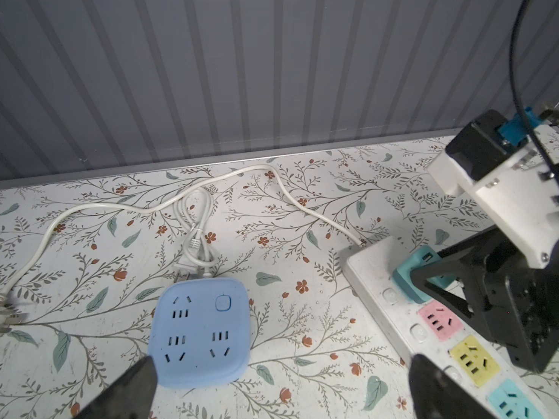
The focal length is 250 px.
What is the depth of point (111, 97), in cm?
38.0
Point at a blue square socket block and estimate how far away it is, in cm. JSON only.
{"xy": [199, 341], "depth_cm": 25.0}
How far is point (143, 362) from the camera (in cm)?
8.9
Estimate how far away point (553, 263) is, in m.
0.15
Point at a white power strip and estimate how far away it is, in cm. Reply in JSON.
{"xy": [368, 267], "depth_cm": 30.2}
